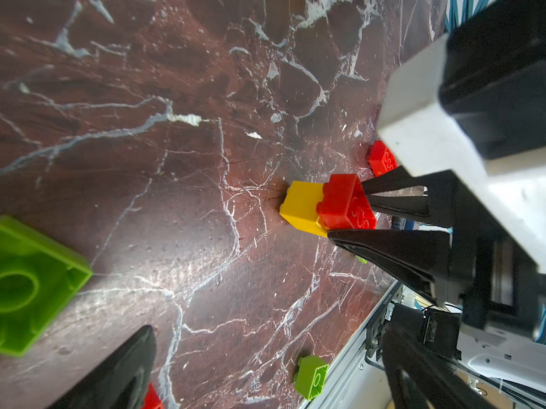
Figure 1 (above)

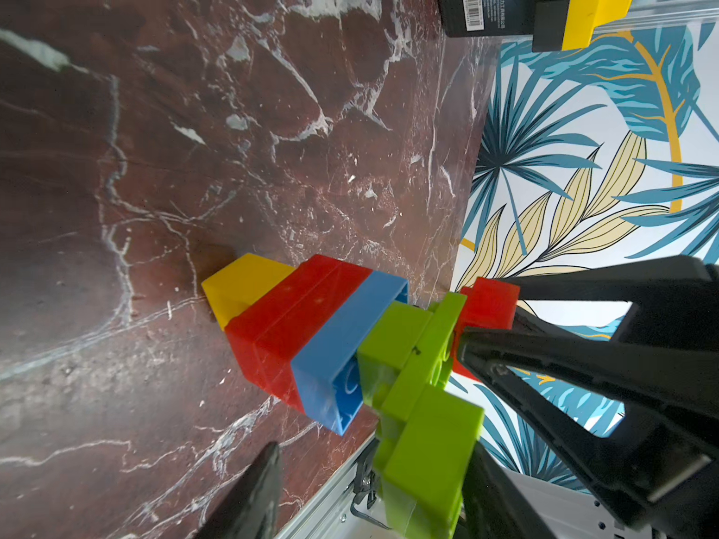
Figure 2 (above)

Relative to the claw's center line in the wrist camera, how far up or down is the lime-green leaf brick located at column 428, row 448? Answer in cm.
up: 0.8 centimeters
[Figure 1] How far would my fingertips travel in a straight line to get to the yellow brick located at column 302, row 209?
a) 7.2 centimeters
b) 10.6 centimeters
b) 10.6 centimeters
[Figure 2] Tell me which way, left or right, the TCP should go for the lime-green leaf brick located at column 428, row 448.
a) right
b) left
a) right
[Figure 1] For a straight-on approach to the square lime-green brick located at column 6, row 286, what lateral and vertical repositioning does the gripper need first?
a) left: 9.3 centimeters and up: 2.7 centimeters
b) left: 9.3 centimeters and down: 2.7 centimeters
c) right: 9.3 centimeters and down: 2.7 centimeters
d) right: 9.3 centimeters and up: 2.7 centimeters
a) left: 9.3 centimeters and up: 2.7 centimeters
